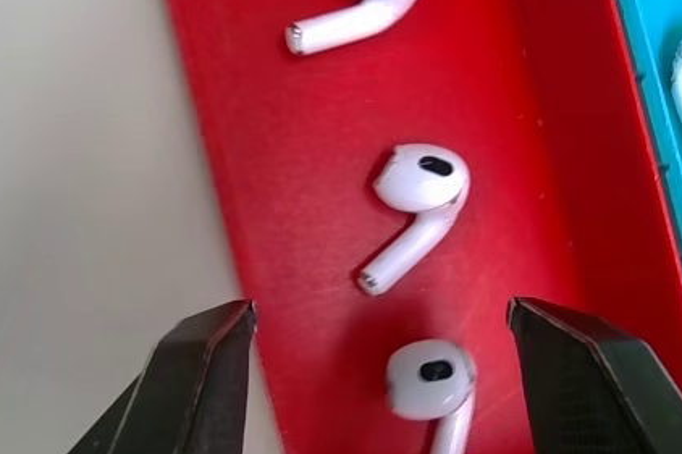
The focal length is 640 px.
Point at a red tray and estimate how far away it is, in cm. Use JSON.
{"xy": [505, 70], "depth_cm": 16.3}
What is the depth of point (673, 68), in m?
0.17
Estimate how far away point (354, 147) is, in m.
0.15
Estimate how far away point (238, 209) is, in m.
0.15
